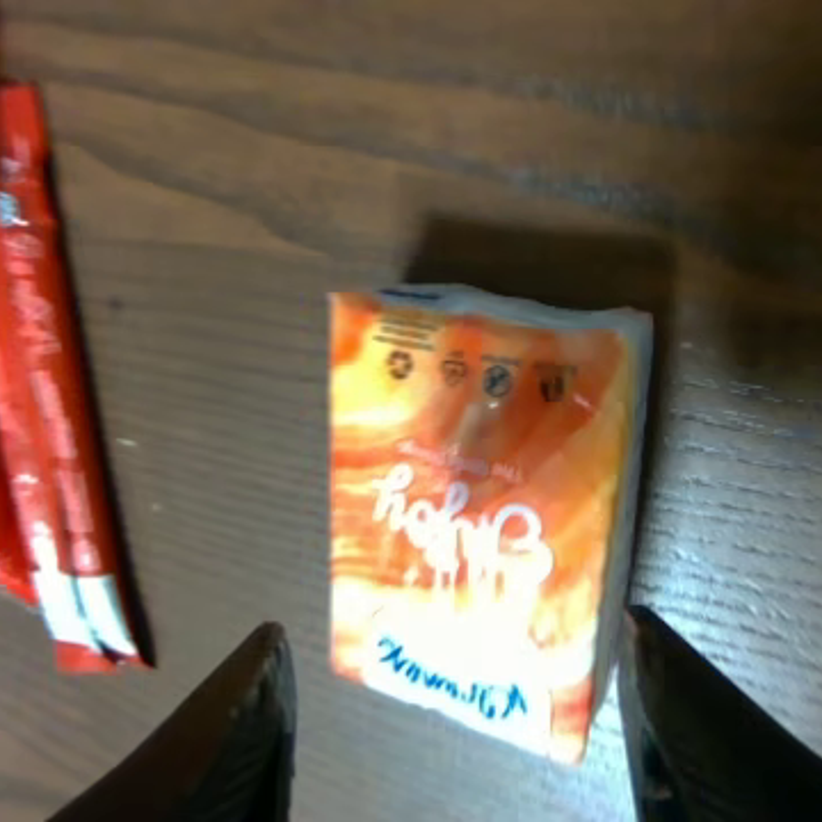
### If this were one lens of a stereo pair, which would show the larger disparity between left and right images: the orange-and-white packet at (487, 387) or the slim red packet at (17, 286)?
the orange-and-white packet

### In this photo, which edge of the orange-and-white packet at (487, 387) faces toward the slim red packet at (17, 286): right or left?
left

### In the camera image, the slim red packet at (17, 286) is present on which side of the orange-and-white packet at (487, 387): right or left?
left

